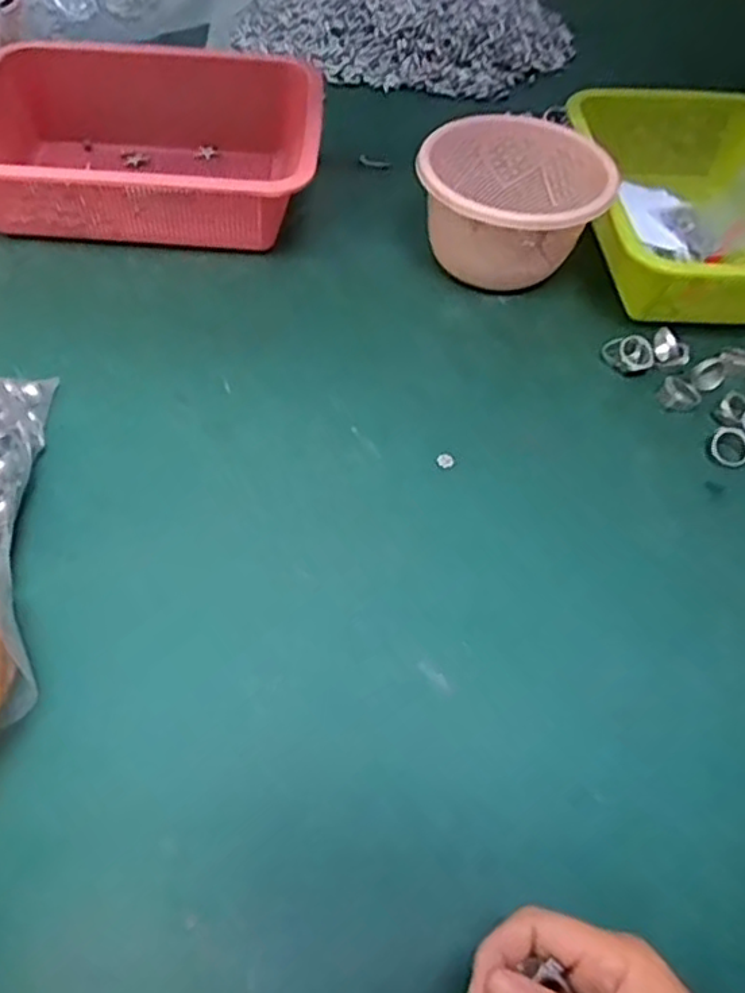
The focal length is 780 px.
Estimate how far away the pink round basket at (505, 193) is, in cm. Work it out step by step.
Opposite edges: (417, 178), (620, 178)
Real size ≈ 16.6 cm
Size in pixels = 620 − 417 = 203 px
Distance from the camera = focal length × real size / size in pixels = 780 × 16.6 / 203 = 63.8 cm
